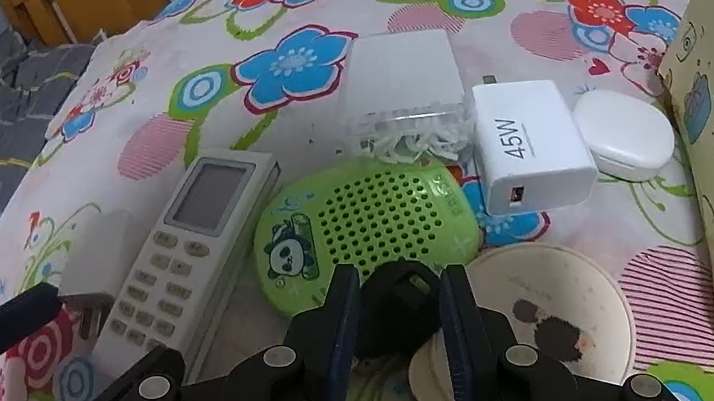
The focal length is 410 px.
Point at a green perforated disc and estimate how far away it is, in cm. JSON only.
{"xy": [365, 212], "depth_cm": 16.9}
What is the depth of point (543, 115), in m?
0.168
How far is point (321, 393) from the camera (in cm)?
7.1
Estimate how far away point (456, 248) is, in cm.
15.3
